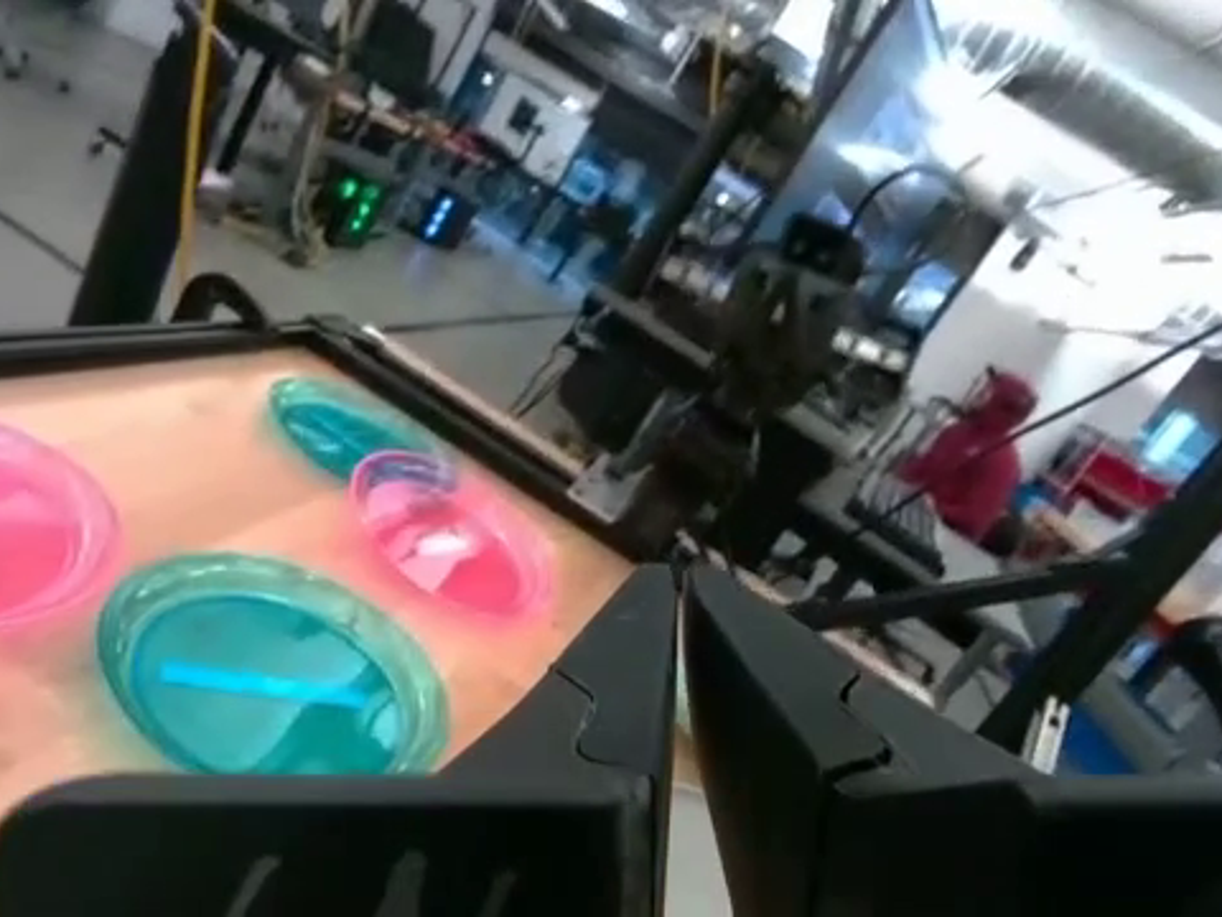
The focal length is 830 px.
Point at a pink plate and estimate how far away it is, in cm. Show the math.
Position in the image: (454, 538)
Opposite edges: (354, 472), (547, 600)
Size in the image = √((547 - 354)² + (600 - 472)²) = 232 px
Real size ≈ 16.0 cm
Depth = focal length × real size / size in the image = 830 × 16.0 / 232 = 57.2 cm
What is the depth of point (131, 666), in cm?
32.8
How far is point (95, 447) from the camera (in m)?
0.450
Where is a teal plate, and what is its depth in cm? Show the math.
Position in the image: (273, 678)
Opposite edges: (103, 663), (428, 663)
Size in the image = 428 - 103 = 325 px
Real size ≈ 15.5 cm
Depth = focal length × real size / size in the image = 830 × 15.5 / 325 = 39.6 cm
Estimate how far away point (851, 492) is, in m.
1.221
